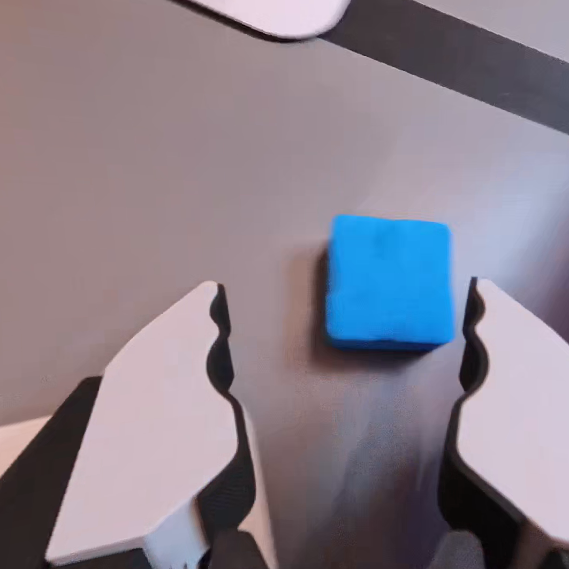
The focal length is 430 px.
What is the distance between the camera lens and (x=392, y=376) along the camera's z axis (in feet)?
0.555

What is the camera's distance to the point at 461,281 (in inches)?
7.24

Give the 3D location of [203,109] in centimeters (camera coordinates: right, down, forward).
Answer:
(-3.4, -7.7, 20.6)

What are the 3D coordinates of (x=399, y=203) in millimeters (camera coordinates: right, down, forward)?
(55, -37, 195)

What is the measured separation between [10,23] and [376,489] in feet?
0.823

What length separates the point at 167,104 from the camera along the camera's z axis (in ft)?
0.677

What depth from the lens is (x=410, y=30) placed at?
22.8 centimetres

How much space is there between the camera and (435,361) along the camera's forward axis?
0.171 meters

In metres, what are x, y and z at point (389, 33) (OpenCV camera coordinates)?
(0.057, -0.130, 0.227)

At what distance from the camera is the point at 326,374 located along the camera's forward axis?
0.554 ft

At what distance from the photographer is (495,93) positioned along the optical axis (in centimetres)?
21.8

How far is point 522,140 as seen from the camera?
0.209 m

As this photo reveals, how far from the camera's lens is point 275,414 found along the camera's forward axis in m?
0.163
